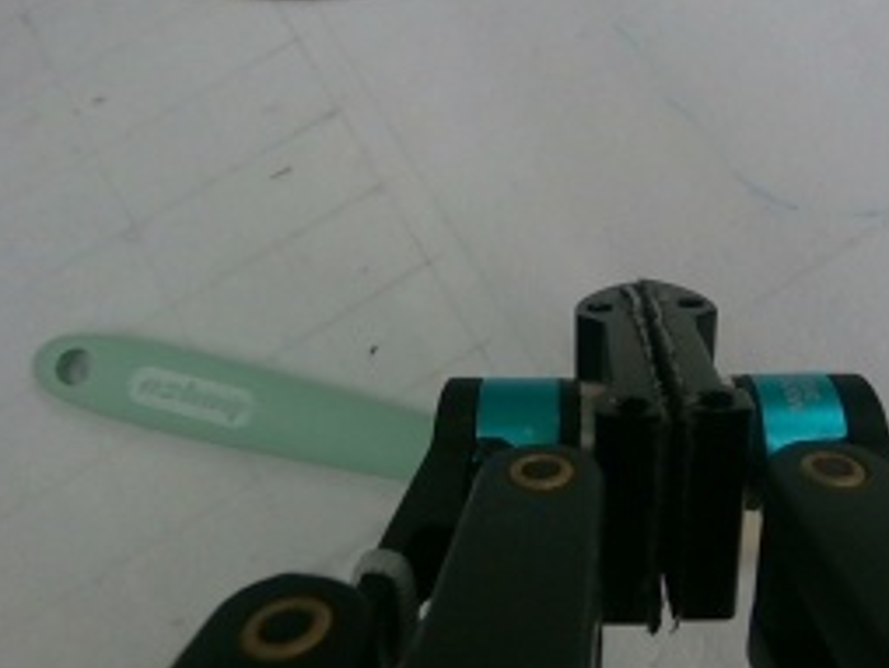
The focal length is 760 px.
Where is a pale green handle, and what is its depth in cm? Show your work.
Position in the image: (148, 382)
Opposite edges: (221, 442), (241, 364)
Apparent size = √((241 − 221)² + (442 − 364)²) = 81 px
Physical size ≈ 1.5 cm
Distance from the camera = focal length × physical size / apparent size = 760 × 1.5 / 81 = 14.1 cm
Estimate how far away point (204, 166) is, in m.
0.156
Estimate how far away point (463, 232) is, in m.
0.150
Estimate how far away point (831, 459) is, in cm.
6.8
